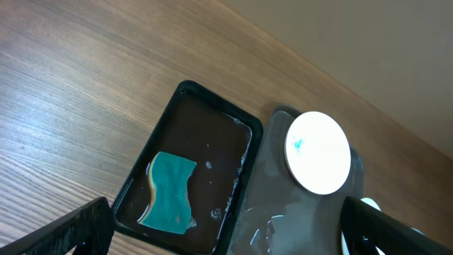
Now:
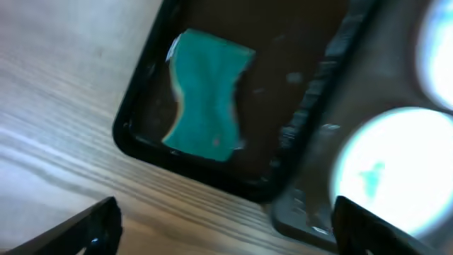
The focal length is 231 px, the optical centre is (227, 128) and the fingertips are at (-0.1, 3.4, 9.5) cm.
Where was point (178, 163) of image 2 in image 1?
[148, 239]
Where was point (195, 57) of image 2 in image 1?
[165, 165]
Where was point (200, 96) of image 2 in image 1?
[167, 189]
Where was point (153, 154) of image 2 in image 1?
[130, 232]
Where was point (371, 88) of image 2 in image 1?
[267, 182]
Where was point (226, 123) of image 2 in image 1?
[184, 206]
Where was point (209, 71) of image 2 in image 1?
[173, 174]
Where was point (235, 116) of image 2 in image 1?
[188, 202]
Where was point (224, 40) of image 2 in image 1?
[181, 156]
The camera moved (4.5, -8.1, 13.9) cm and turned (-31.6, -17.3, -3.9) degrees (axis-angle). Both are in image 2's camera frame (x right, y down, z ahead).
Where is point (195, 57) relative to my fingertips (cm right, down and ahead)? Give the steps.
Match in image 1: (165, 165)
Lens distortion: small
Corrected for the turn = (165, 165) rotated by (31.6, 17.3, 3.9) degrees = (238, 30)
Disparity in x = 238 − 195 = 43 px
Pixels from centre = 238 − 227 = 11 px
Depth = (focal length × move right − pixels from centre × move ahead) ÷ disparity = (231 × 4.5 − 11 × 13.9) ÷ 43 = (1039.5 − 152.9) ÷ 43 = 886.6 ÷ 43 = 20.6 cm
Right of the camera = (x − centre x) × depth ÷ focal length = (195 − 227) × 20.6 ÷ 231 = -2.9 cm
Down from the camera = (y − centre y) × depth ÷ focal length = (57 − 128) × 20.6 ÷ 231 = -6.3 cm
Offset = (right, down, depth) − fingertips = (-2.9, -6.3, 20.6) − (-0.1, 3.4, 9.5) = (-2.8, -9.7, 11.1) cm
Between the fingers? no
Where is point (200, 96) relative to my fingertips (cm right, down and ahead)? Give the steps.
Match in image 1: (167, 189)
Lens distortion: small
Corrected for the turn = (167, 189) rotated by (31.6, 17.3, 3.9) degrees = (240, 56)
Disparity in x = 240 − 200 = 40 px
Pixels from centre = 240 − 227 = 13 px
Depth = (focal length × move right − pixels from centre × move ahead) ÷ disparity = (231 × 4.5 − 13 × 13.9) ÷ 40 = (1039.5 − 180.7) ÷ 40 = 858.8 ÷ 40 = 21.5 cm
Right of the camera = (x − centre x) × depth ÷ focal length = (200 − 227) × 21.5 ÷ 231 = -2.5 cm
Down from the camera = (y − centre y) × depth ÷ focal length = (96 − 128) × 21.5 ÷ 231 = -3.0 cm
Offset = (right, down, depth) − fingertips = (-2.5, -3.0, 21.5) − (-0.1, 3.4, 9.5) = (-2.4, -6.4, 12.0) cm
Between the fingers? no
